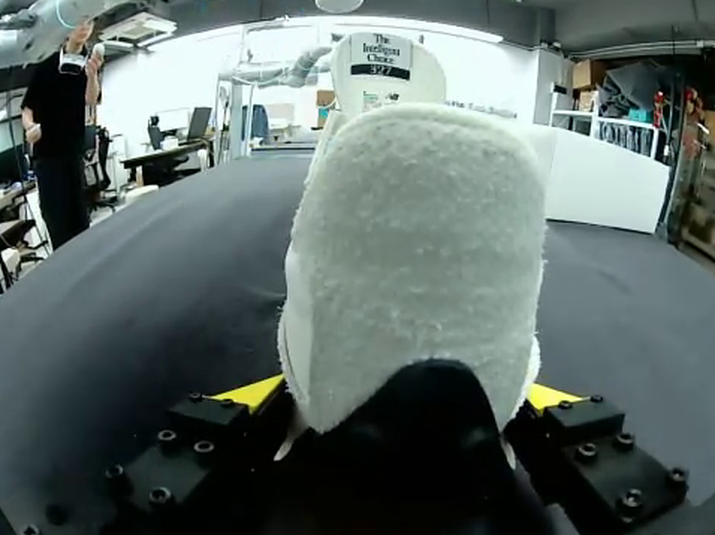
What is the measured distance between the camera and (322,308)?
2.65 inches

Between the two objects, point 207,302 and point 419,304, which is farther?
point 207,302

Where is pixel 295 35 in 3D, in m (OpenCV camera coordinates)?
(-1.032, -3.379, 3.626)

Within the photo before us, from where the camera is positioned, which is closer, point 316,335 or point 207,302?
point 316,335

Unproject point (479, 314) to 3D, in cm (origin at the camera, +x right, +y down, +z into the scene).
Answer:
(2.6, 1.0, 6.4)

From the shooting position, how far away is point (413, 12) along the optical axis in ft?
11.237

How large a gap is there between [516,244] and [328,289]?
42 mm

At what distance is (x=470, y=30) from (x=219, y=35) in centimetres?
393.5

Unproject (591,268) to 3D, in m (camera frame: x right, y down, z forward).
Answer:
(0.242, 0.001, 0.261)

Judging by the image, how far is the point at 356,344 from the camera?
0.067 meters

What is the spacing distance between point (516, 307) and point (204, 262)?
9.87 inches

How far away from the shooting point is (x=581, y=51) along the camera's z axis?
121.84 inches

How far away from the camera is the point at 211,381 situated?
0.136m

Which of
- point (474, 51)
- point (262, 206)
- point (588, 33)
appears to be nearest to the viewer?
point (262, 206)

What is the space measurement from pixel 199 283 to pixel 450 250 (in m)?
0.211

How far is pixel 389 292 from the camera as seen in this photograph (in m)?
0.064

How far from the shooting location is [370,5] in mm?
3405

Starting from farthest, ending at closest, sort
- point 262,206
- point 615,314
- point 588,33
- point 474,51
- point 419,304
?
point 474,51 > point 588,33 > point 262,206 > point 615,314 > point 419,304

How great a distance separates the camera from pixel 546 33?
324.7 cm

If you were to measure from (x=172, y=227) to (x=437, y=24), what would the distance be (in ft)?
16.154

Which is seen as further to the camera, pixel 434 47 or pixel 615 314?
pixel 434 47

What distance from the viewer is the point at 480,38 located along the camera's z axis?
11.719 ft

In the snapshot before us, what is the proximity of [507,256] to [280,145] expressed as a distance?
135.9cm
